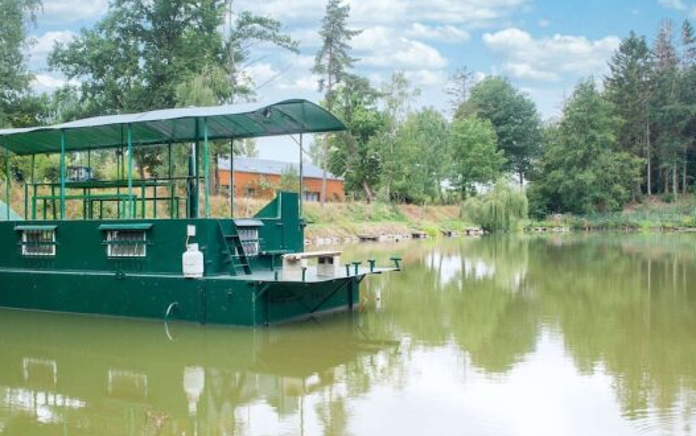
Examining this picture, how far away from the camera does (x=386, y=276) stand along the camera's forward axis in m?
24.5

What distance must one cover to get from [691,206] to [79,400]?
5896 centimetres

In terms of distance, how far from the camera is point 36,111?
3288 cm

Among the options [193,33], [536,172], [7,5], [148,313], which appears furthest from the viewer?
[536,172]

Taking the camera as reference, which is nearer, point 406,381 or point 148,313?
point 406,381

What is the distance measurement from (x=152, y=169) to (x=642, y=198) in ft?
145

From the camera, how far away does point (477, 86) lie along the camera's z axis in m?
76.4

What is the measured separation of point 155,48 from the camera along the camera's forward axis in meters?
37.8

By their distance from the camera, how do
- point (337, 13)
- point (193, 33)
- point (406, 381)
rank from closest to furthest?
point (406, 381) → point (193, 33) → point (337, 13)

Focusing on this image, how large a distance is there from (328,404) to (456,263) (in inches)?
807

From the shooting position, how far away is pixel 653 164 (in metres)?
67.5

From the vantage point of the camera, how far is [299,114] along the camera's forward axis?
16.3m

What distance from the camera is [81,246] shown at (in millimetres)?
16327

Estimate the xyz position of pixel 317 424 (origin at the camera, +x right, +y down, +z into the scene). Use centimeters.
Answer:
(-34, 231, 853)

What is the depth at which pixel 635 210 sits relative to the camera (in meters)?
61.9

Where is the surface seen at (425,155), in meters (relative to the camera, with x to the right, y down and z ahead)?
(5.78, -4.66, 56.74)

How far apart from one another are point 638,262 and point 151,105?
23079mm

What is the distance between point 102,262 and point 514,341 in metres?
8.63

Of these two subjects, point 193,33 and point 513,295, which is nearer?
point 513,295

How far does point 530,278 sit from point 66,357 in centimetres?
1525

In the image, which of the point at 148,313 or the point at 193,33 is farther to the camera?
the point at 193,33

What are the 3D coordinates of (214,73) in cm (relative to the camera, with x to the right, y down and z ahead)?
(-621, -673, 3531)

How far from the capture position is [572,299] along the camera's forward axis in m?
19.0
